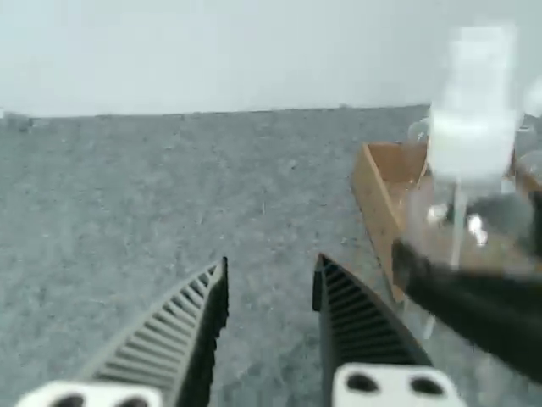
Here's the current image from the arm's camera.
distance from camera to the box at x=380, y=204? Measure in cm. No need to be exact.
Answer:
~31 cm
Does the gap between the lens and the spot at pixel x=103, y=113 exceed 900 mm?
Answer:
no
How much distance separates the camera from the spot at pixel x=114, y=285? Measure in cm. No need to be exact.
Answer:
~28 cm
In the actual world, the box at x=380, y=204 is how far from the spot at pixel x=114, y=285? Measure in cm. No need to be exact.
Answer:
~21 cm
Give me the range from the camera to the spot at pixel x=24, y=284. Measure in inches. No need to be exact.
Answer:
~11 in
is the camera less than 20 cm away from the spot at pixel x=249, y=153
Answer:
no
